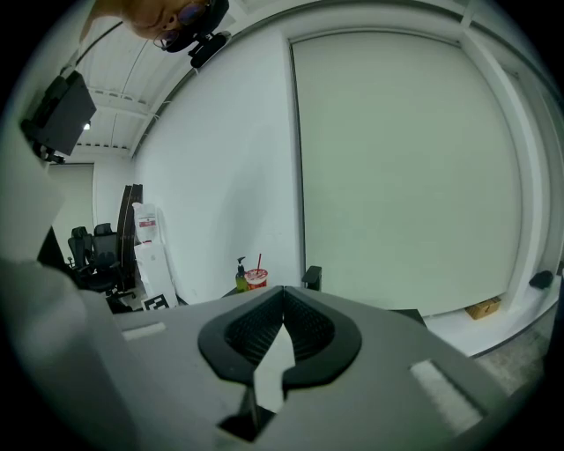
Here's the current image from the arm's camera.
Estimate the distance between the camera and the surface at column 194, row 202.
From the viewpoint of this photo, the surface at column 194, row 202 is 33.7 inches away.
Which lies at the greater depth: the surface at column 314, row 211 or the surface at column 237, row 244?
In terms of distance to the camera, between the surface at column 314, row 211 and the surface at column 237, row 244 the larger belongs to the surface at column 237, row 244.
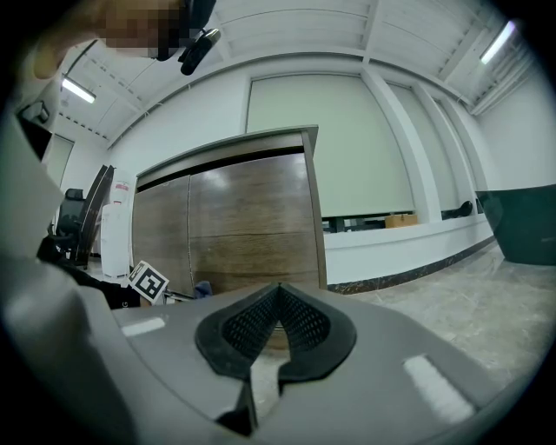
Estimate the distance between the camera and the surface at column 321, row 151.
From the viewpoint of this photo, the surface at column 321, row 151 is 41.1 inches away.
